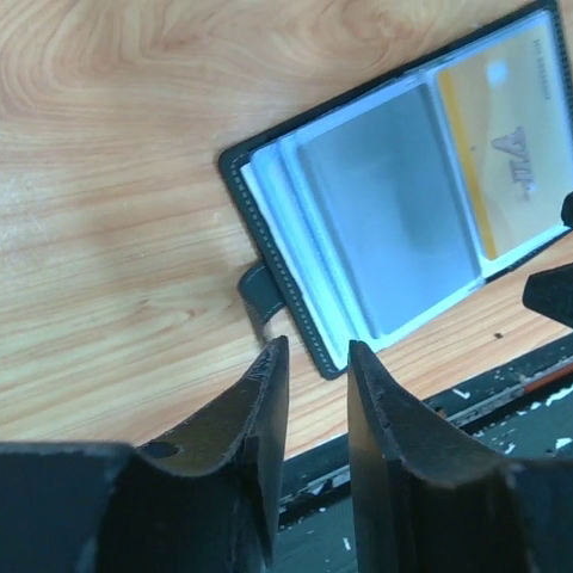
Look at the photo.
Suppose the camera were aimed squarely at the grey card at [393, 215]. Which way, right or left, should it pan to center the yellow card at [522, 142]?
right
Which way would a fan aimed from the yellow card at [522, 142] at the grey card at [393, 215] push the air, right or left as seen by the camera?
left
